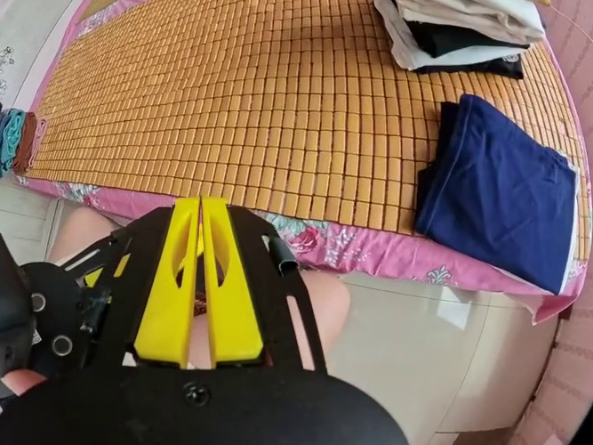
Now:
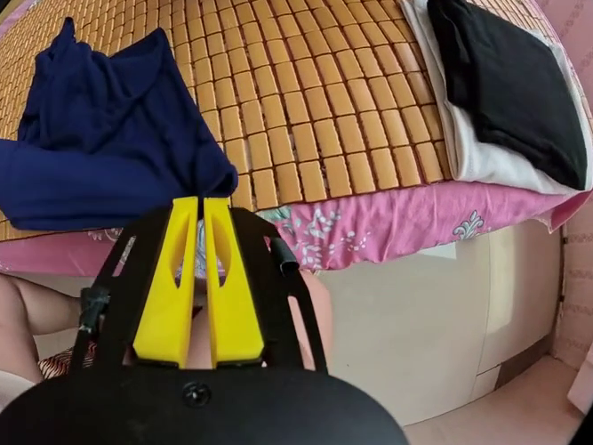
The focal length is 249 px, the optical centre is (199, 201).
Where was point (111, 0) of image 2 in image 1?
[240, 27]
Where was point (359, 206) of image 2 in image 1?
[368, 235]
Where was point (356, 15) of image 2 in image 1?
[413, 110]
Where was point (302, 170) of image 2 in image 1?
[343, 204]
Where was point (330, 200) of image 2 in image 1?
[352, 226]
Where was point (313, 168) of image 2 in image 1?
[349, 205]
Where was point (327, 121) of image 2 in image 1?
[367, 179]
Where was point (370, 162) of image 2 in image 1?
[383, 212]
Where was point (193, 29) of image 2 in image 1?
[302, 84]
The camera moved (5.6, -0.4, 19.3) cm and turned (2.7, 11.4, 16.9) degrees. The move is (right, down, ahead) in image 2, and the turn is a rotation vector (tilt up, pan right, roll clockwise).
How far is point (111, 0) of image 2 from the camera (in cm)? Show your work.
In image 1: (240, 27)
Lens distortion: too large to triangulate
Estimated depth ≈ 45.9 cm
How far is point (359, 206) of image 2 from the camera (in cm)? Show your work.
In image 1: (368, 235)
Lens distortion: too large to triangulate
Estimated depth ≈ 23.0 cm
